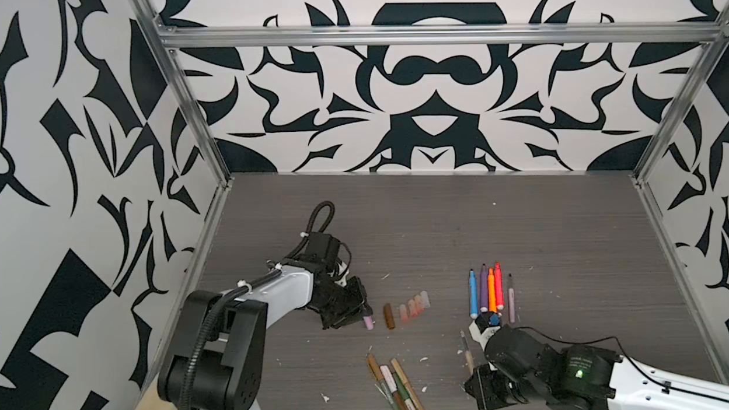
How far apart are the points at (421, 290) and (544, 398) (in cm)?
45.2
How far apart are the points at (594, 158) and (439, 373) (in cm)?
75.3
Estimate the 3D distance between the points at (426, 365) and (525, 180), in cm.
60.9
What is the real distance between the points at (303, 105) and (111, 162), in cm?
44.3
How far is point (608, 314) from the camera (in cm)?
99.0
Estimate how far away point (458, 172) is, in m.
1.28
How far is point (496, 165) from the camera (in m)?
1.26
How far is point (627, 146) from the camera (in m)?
1.21
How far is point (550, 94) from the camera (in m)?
1.10
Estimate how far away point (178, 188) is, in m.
1.06
